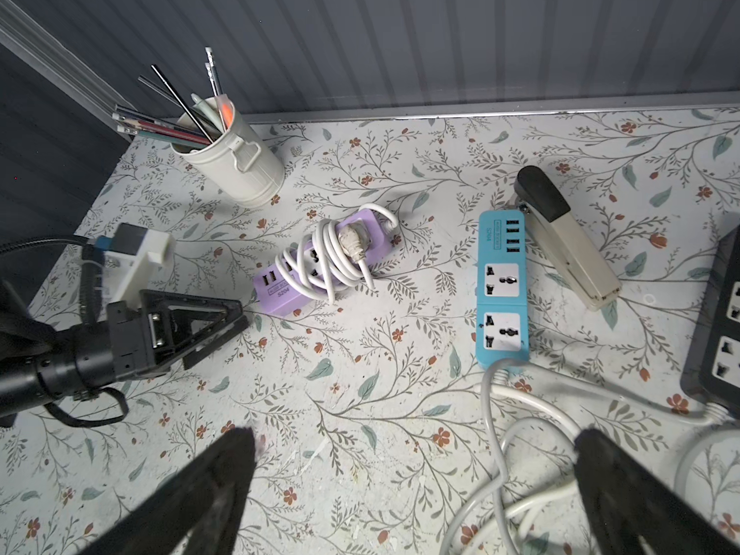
1. Would a move to the left bring the gripper in line with the pencil cup seen at <236, 162>?
Yes
2. Is the stapler seen at <555, 230> inside 20 inches of the manipulator's finger tips?
Yes
3. How far is it, along the gripper's heading, from the fingertips to the pencil cup seen at <236, 162>?
Approximately 14.7 inches.
4. Side offset from my fingertips to the blue power strip seen at <502, 263>?
3.4 inches to the right, roughly.
5. Estimate the left/right move needed to align the gripper with the black power strip seen at <732, 372>.
Roughly 9.8 inches to the right for the black power strip seen at <732, 372>.
6. How far forward is the blue power strip seen at <502, 263>, measured from the fingertips along where the gripper points?
9.6 inches more.
